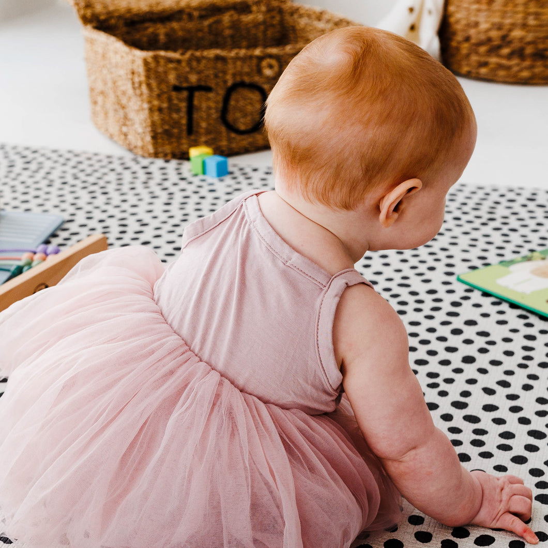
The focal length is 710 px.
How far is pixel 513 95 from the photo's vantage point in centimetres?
243

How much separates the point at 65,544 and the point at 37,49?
2.91 meters

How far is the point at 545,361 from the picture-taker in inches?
39.7

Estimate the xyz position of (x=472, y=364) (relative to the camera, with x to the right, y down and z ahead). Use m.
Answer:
(0.28, 0.13, 1.01)

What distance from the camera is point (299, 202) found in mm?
646

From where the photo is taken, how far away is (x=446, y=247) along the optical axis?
1.37 metres

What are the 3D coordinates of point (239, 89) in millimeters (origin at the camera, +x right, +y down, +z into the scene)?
(-86, -460, 1772)

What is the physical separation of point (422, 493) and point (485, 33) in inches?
87.0

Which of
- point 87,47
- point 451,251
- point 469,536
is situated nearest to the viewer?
point 469,536

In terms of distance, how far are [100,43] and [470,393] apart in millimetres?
1352

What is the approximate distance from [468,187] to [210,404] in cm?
118

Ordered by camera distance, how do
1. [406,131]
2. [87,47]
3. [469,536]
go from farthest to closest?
1. [87,47]
2. [469,536]
3. [406,131]

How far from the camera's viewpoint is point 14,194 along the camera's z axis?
1.61 metres

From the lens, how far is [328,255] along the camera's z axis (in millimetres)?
643

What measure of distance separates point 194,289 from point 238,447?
0.51 feet

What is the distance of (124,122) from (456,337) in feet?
3.71

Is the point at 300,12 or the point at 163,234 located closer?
the point at 163,234

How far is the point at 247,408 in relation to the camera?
2.07ft

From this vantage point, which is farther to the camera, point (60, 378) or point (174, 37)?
point (174, 37)

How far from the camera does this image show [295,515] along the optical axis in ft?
1.94

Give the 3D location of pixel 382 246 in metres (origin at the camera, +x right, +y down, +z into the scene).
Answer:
(0.10, -0.03, 0.68)

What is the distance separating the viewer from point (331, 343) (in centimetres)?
62

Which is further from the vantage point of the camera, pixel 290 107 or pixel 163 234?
pixel 163 234
